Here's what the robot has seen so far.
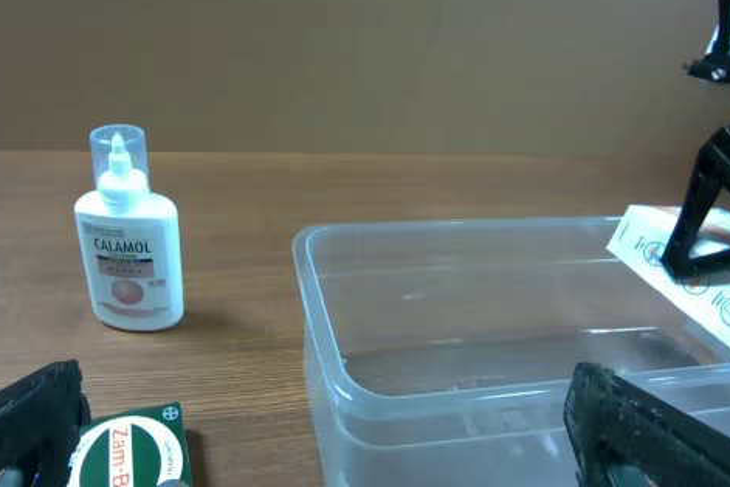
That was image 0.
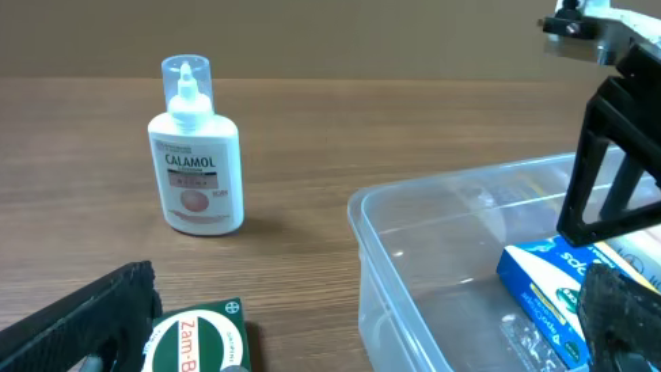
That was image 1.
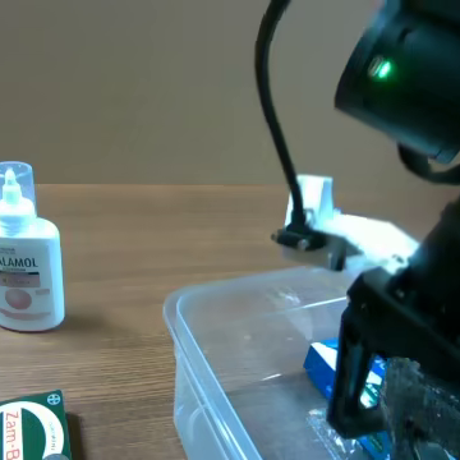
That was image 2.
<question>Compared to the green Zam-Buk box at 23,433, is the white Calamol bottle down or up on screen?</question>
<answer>up</answer>
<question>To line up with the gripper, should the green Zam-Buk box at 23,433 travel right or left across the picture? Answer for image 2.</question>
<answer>right</answer>
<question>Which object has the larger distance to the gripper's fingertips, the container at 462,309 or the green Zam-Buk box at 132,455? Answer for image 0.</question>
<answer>container</answer>
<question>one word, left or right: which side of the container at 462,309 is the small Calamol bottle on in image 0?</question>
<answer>left</answer>
